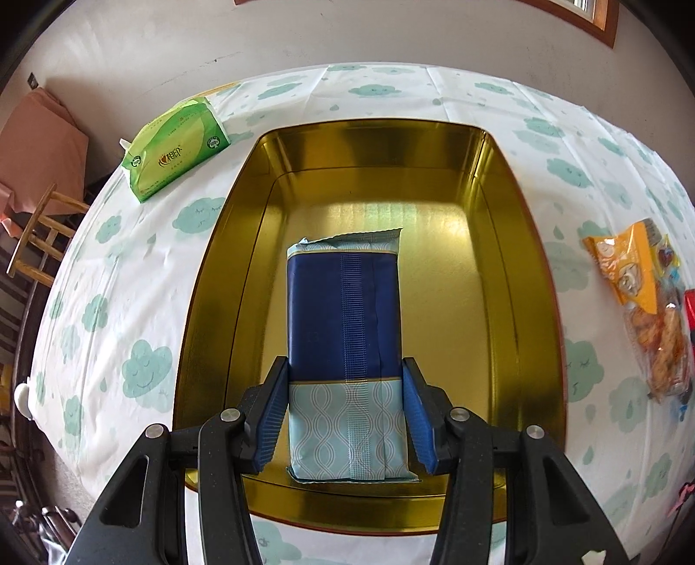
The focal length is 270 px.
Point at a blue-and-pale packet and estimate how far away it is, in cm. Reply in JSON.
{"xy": [343, 307], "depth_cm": 11.7}
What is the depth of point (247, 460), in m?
0.06
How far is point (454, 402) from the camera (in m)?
0.13
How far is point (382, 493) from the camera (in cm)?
11.4
